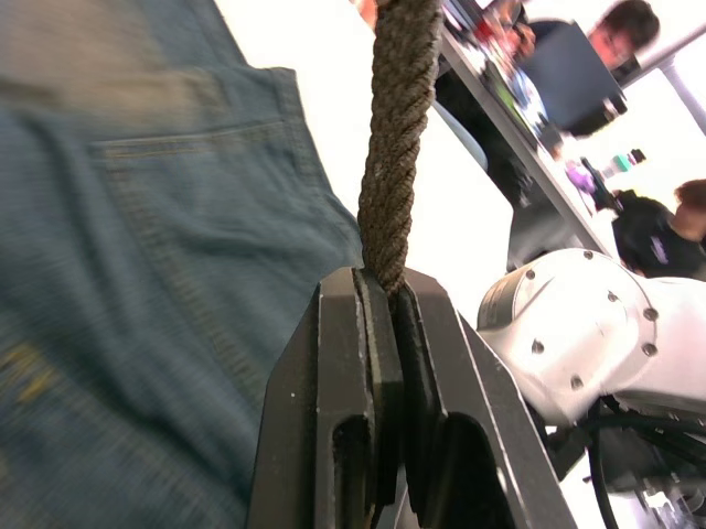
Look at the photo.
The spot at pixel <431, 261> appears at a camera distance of 0.44 m.
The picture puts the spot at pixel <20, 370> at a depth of 0.16 m.
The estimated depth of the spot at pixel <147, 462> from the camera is 0.18 m.
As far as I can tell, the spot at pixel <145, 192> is 0.24 m from the camera.
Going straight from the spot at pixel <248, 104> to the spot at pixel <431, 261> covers 0.23 m.
